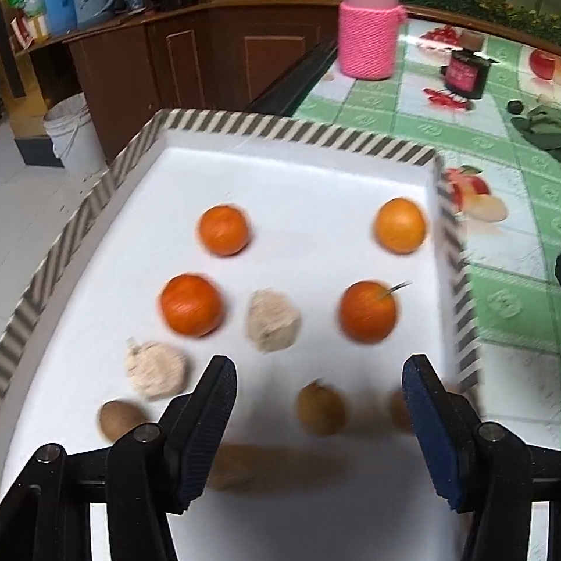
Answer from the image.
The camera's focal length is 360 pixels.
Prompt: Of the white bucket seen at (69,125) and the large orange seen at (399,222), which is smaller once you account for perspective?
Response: the large orange

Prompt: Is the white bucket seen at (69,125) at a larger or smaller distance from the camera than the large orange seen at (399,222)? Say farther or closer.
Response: farther

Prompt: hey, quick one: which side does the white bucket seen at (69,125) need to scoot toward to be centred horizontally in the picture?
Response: right

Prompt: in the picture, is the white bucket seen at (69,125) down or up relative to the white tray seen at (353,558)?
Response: up

